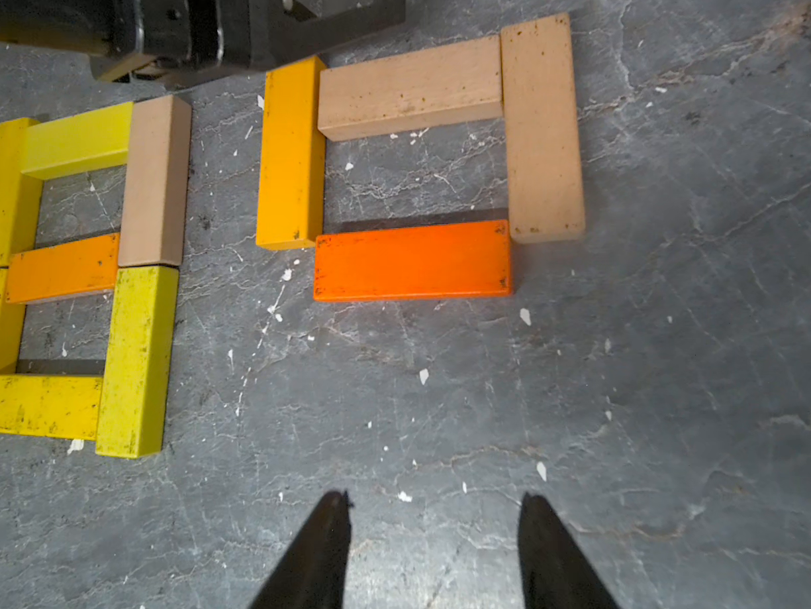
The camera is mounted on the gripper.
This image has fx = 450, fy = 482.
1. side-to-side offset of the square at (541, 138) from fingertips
Should be 4.1 cm to the right.
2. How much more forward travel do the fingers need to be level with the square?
Around 12.3 cm to go.
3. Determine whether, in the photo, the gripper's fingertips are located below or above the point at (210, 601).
The gripper's fingertips appear above the point at (210, 601) in the photo.
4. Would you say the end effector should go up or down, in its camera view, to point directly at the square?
Move up in the image.
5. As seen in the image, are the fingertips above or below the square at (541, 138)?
The fingertips appear below the square at (541, 138) in the image.
